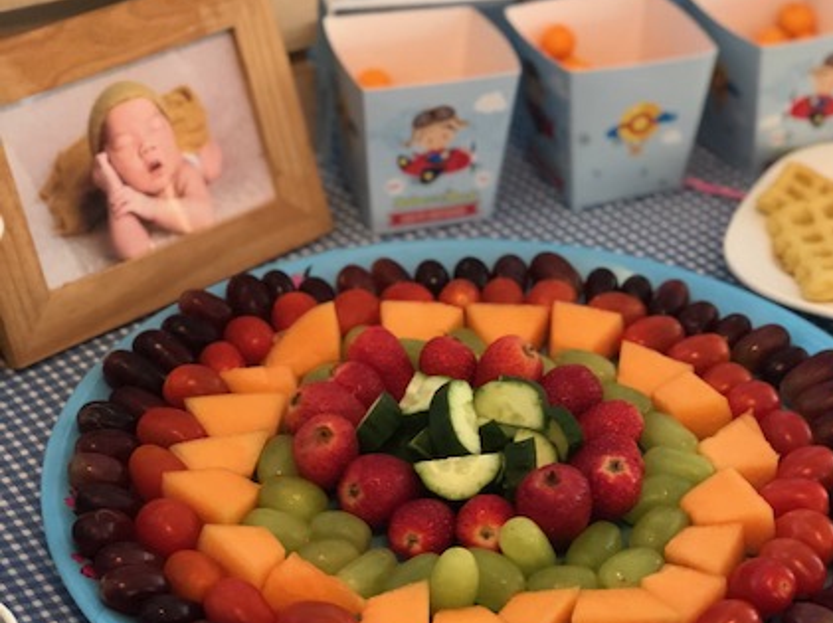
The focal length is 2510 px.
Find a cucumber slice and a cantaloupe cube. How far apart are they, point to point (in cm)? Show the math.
Cucumber slice: at (460, 475), depth ≈ 107.1 cm
Cantaloupe cube: at (618, 616), depth ≈ 101.0 cm
Offset in the image plane ≈ 8.4 cm
Depth offset = 107.1 - 101.0 = 6.1 cm
Distance = √(offset in the image plane² + depth offset²) = √(8.4² + 6.1²) = 10.4 cm
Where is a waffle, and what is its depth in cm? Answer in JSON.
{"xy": [832, 246], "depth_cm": 128.4}
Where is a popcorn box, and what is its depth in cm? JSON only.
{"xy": [422, 113], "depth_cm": 129.1}
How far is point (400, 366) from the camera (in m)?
1.142
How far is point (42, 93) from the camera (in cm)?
119.5
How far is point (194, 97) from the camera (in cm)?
125.9
